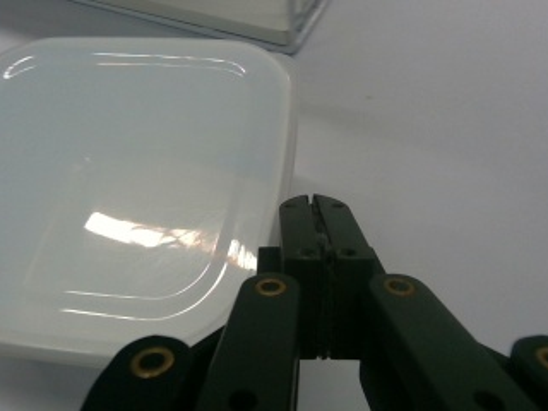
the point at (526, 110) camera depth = 196 mm
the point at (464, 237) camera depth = 164 mm
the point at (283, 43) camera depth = 221 mm
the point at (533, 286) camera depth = 152 mm
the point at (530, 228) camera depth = 164 mm
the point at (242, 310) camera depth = 66 mm
